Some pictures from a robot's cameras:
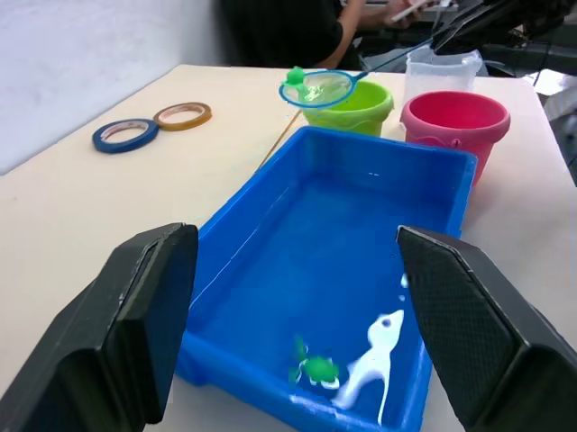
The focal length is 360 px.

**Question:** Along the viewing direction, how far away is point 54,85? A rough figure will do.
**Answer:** 0.58 m, roughly.

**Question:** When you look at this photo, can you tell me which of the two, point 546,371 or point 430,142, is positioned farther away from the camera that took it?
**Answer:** Point 430,142 lies farther out.

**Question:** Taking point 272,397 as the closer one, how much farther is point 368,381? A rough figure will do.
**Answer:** by 0.05 m

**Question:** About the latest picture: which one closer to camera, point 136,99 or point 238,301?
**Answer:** Point 238,301 is the nearer one.

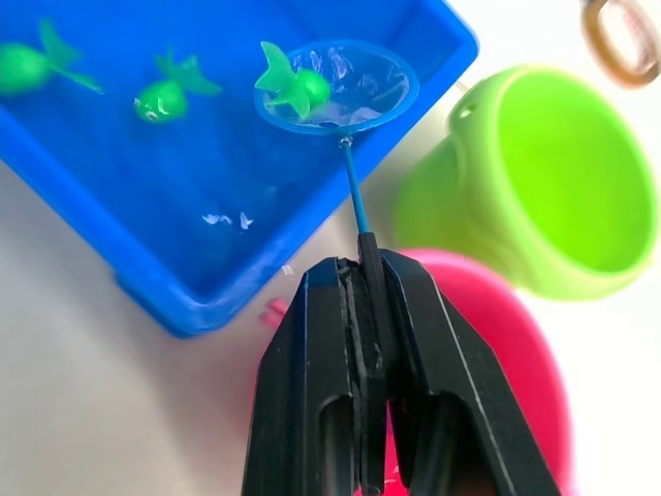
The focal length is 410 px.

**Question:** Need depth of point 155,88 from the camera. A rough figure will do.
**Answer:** 0.19 m, roughly.

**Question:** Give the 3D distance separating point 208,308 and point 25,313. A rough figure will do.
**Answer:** It comes to 0.09 m.

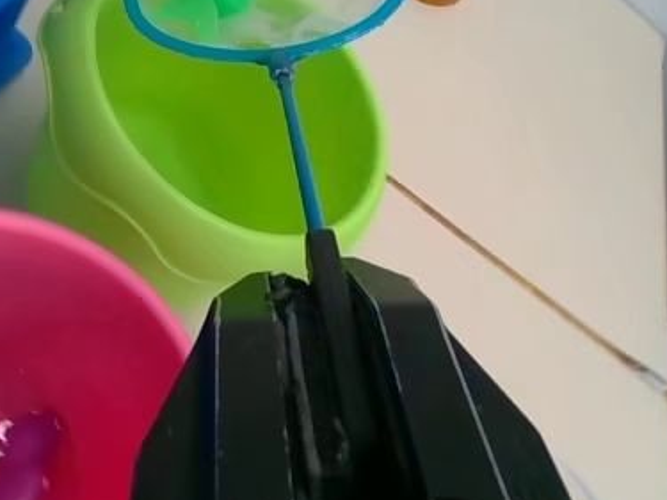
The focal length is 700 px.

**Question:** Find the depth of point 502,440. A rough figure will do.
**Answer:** I'd say 0.06 m.

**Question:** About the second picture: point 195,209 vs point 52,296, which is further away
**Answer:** Farther: point 195,209

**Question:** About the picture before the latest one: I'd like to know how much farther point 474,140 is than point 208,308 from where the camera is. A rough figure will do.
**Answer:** Roughly 0.04 m.

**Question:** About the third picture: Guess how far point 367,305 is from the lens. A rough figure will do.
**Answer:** About 0.08 m from the camera.

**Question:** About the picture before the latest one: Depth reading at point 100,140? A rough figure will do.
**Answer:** Looks like 0.18 m.

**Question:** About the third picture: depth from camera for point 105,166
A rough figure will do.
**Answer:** Depth: 0.18 m.

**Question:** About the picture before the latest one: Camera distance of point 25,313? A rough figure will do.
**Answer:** Point 25,313 sits about 0.16 m away.

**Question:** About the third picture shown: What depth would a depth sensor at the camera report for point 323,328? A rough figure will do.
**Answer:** Somewhere near 0.08 m.

